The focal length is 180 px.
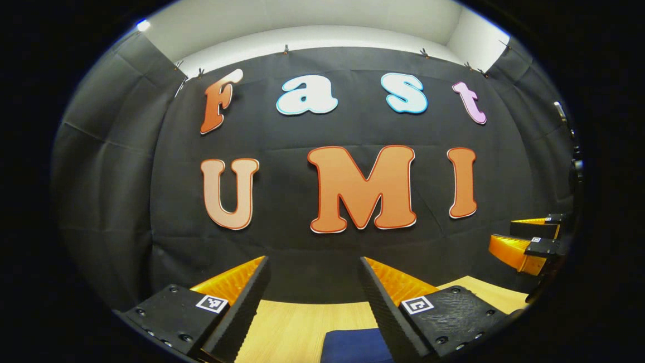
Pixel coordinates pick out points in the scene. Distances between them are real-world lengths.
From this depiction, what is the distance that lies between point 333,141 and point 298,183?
0.621 ft

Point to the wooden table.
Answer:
(288, 330)

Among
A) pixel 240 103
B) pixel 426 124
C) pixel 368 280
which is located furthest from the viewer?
pixel 240 103

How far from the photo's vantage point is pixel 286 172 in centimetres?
56.2

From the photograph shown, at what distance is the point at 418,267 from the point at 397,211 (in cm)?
26.1

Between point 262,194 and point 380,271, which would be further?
point 262,194

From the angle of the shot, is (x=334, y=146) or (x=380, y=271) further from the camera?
(x=334, y=146)

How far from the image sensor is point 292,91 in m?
0.588

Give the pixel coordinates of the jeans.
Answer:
[355,352]

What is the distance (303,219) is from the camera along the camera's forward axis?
21.37 inches

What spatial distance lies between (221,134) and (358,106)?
0.524 m

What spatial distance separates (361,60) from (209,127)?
27.00 inches

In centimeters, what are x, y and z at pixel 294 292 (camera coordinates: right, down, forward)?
(-9.8, 46.6, 53.6)

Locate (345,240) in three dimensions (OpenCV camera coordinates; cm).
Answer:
(7.4, 20.7, 52.6)

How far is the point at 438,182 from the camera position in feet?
1.516

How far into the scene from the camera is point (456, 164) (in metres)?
0.444

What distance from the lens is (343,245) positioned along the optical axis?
527 mm

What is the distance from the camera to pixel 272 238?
0.546m

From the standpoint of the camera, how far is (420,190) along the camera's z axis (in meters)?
0.480
